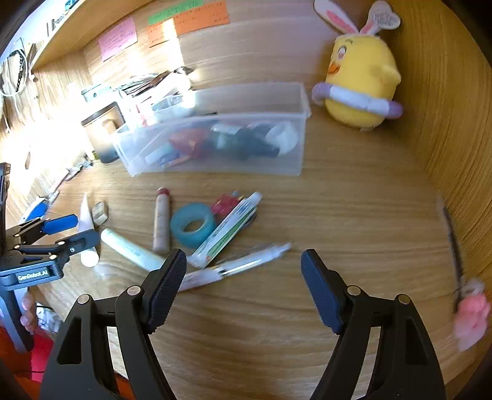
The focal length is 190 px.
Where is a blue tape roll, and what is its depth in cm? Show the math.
Location: (195, 211)
Edge pixels: (177, 239), (209, 207)
Size in pixels = √((209 − 177)² + (239 − 207)²) = 45 px
Physical size ≈ 4.0 cm
Depth = focal length × physical size / size in pixels = 190 × 4.0 / 45 = 16.9 cm
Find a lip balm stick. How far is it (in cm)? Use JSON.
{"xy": [161, 218], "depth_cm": 17.1}
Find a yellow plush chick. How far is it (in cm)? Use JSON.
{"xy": [363, 66], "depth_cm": 17.6}
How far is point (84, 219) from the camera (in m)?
0.21
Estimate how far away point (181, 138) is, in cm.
19.9
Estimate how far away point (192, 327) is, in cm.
11.0
